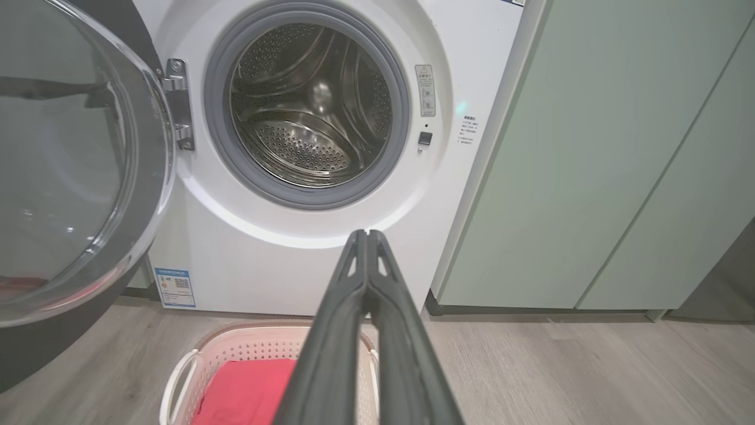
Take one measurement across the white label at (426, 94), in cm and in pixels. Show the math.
True span: about 8.2 cm
Edges: (423, 65), (429, 116)
Apparent span = sqrt((429 - 423)^2 + (116 - 65)^2) = 51 px
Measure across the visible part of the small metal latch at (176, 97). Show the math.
True span: about 14.1 cm
Edges: (172, 58), (182, 149)
Apparent span = sqrt((182 - 172)^2 + (149 - 58)^2) = 92 px
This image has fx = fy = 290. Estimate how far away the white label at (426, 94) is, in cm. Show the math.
Depth = focal length * true span / apparent span = 290 * 8.2 / 51 = 46.6 cm
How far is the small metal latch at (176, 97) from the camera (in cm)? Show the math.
Depth = focal length * true span / apparent span = 290 * 14.1 / 92 = 44.4 cm
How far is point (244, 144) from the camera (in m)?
0.521
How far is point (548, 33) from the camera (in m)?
0.442
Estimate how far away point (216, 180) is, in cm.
52.2
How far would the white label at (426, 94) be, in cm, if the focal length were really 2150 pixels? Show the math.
Depth = focal length * true span / apparent span = 2150 * 8.2 / 51 = 345.7 cm
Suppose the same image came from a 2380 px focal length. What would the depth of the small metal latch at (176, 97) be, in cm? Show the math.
Depth = focal length * true span / apparent span = 2380 * 14.1 / 92 = 364.8 cm
